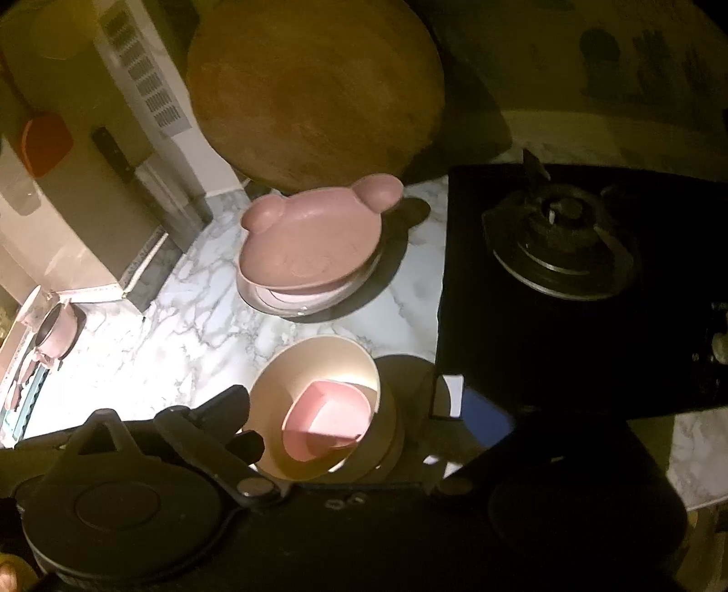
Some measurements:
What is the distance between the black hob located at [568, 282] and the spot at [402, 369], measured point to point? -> 0.195 meters
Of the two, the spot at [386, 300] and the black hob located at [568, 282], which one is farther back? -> the spot at [386, 300]
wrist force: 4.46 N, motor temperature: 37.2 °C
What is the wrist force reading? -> 4.46 N
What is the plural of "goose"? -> Geese
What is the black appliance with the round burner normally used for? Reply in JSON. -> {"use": "cooking food"}
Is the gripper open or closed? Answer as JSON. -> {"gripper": "open"}
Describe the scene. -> A dimly lit kitchen counter with a white marbled surface is seen from above. A pink animal-shaped plate sits on other dishes, and a cream container with a pink item inside stands nearer the gripper. A large round brown board leans at the back, beside a black stove.
